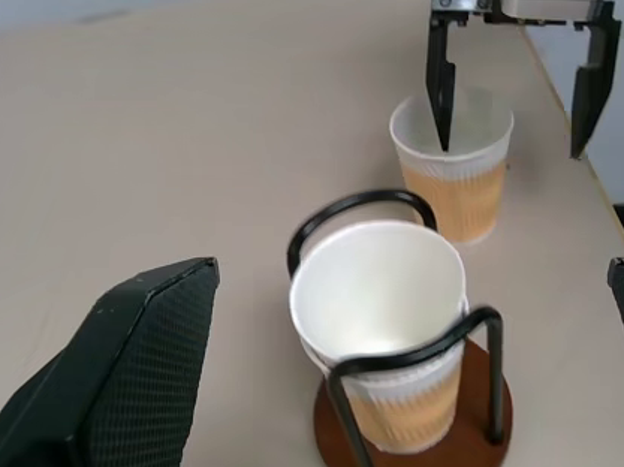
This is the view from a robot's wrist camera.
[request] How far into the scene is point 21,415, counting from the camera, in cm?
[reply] 6.3
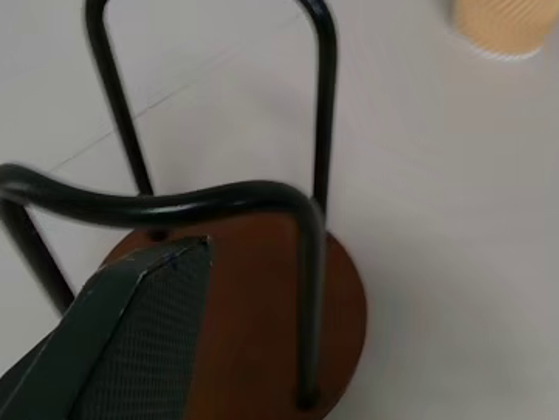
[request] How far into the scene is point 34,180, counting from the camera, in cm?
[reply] 11.3
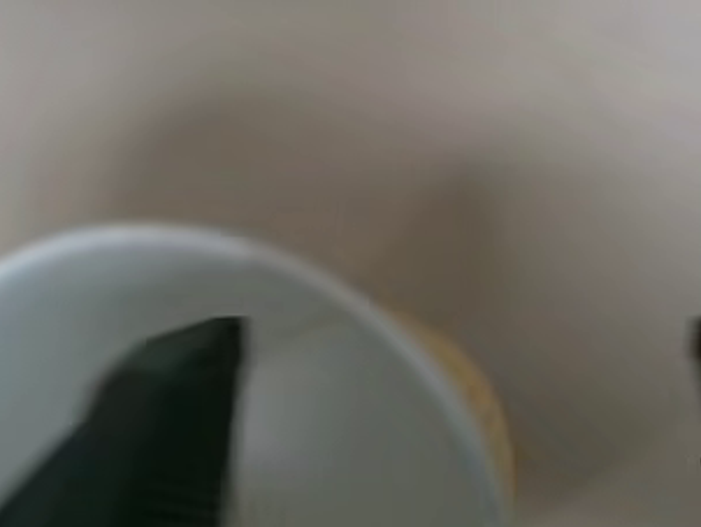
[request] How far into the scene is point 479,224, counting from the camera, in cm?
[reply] 16.4
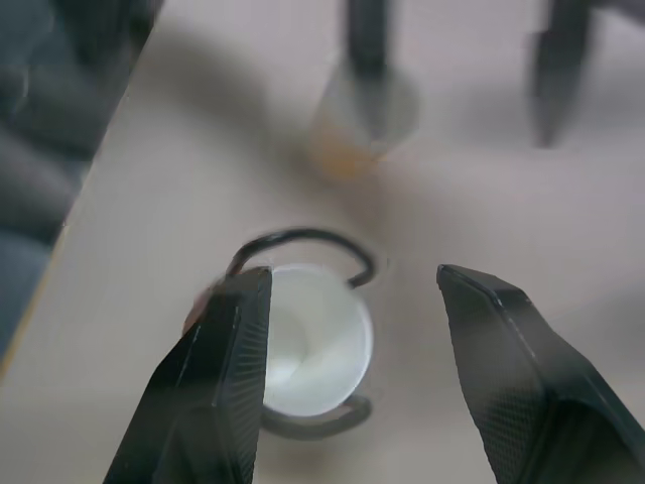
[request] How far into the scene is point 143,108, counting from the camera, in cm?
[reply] 30.5
